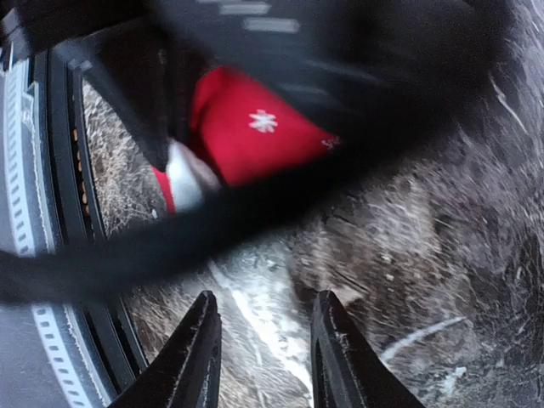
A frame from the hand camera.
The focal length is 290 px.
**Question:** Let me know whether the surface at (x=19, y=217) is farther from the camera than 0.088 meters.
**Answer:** yes

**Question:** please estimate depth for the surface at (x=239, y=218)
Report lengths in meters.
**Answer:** 0.137 meters

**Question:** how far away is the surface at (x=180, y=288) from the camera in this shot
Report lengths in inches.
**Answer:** 5.9 inches

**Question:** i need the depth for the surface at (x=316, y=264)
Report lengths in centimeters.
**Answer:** 13.0 centimeters

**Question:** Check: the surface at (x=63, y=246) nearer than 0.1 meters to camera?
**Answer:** no

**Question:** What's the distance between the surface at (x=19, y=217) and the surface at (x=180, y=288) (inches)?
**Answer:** 6.9 inches

